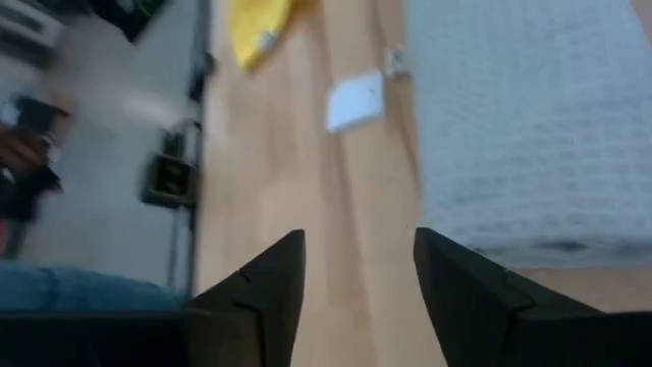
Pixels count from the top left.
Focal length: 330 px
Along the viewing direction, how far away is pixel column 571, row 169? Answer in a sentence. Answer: Pixel column 571, row 169 sits 14.4 cm from the camera.
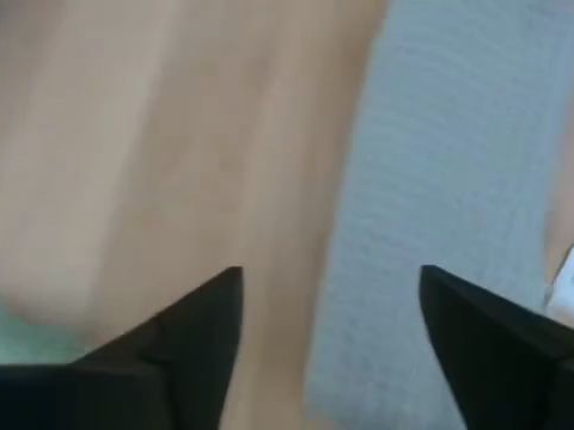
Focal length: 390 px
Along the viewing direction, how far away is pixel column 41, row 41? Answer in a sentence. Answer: Pixel column 41, row 41 sits 16.2 cm from the camera.
